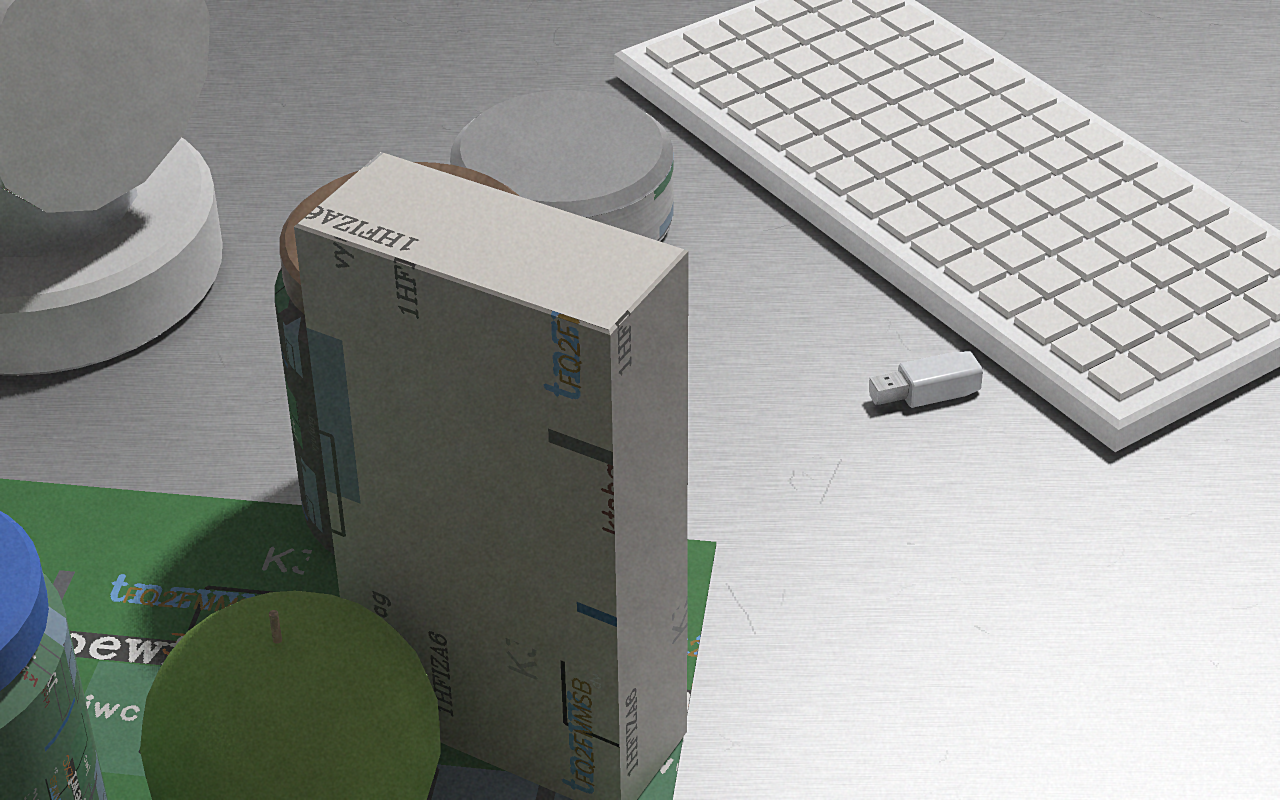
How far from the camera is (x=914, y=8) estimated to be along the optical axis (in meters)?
1.021

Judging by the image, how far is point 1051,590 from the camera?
2.526ft

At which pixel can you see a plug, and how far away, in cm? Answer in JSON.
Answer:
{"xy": [929, 380], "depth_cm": 83.5}

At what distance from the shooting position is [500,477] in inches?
24.95

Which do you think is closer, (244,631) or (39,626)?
(39,626)

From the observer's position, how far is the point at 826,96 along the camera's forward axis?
970 mm

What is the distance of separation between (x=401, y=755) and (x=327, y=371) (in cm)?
10.5

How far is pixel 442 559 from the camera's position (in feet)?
2.188

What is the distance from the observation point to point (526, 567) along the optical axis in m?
0.650

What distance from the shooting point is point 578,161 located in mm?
901

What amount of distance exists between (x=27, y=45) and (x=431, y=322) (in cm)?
24.4

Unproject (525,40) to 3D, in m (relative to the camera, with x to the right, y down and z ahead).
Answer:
(-0.049, -0.155, 1.037)

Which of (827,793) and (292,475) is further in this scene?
(292,475)

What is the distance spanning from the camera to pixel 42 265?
33.60 inches

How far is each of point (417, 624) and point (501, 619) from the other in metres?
0.034

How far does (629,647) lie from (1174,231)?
1.104 ft

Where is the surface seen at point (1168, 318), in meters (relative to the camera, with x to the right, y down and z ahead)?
(0.188, -0.029, 0.852)

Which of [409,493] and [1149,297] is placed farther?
[1149,297]
